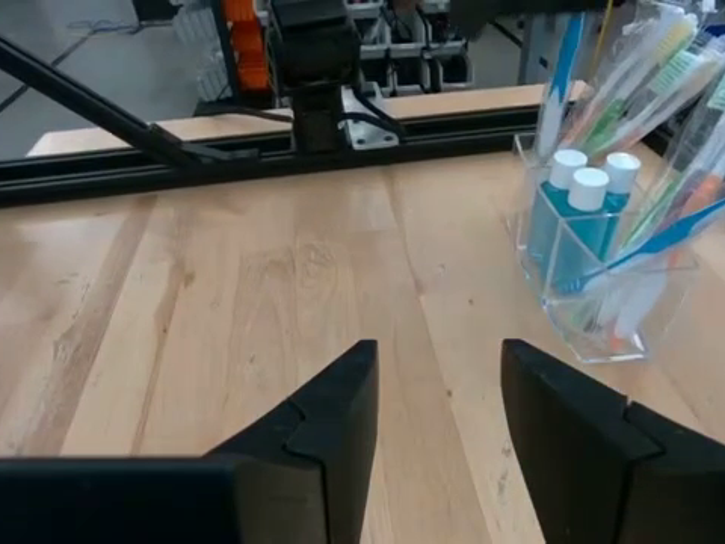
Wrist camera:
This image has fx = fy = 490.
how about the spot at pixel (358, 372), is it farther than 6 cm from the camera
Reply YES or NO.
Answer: YES
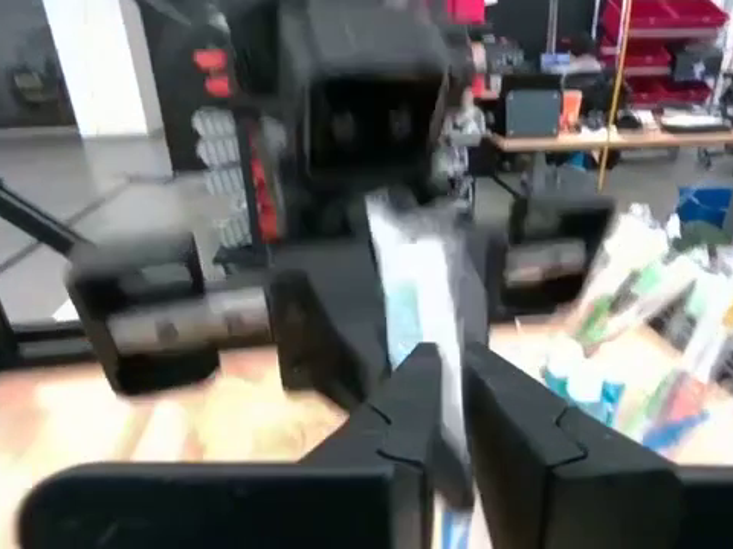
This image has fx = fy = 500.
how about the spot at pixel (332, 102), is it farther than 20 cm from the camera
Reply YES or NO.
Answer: NO
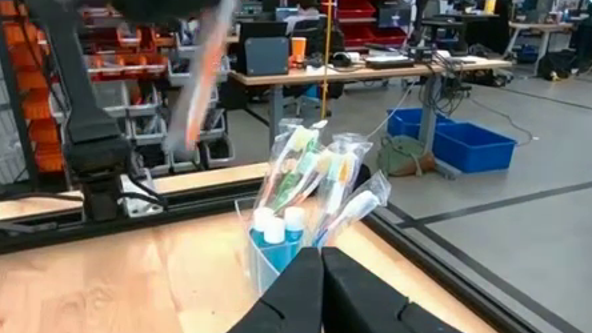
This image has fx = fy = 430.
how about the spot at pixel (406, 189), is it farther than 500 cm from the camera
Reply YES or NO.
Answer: NO
